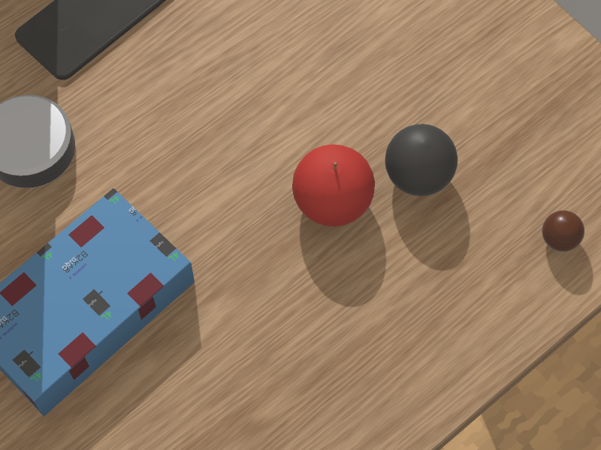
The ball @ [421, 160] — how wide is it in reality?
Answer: Approximately 6.5 cm.
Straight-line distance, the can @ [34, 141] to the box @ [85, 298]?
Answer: Approximately 17.1 cm.
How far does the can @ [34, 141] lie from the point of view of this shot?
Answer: Approximately 111.0 cm.
